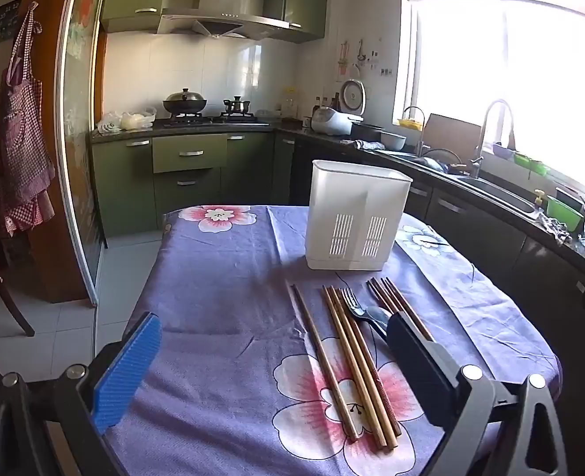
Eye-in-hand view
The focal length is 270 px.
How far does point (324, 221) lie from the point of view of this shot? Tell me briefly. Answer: Close to 0.38 meters.
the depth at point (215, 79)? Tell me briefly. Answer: Looks like 1.95 meters.
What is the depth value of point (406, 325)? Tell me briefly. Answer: Point (406, 325) sits about 0.10 meters away.
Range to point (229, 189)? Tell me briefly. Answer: 1.89 meters, roughly.
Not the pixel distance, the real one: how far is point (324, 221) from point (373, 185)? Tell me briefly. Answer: The distance is about 0.09 meters.
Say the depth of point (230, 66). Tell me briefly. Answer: Estimated at 1.96 meters.
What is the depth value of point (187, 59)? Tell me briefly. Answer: The camera is 1.75 meters from point (187, 59).
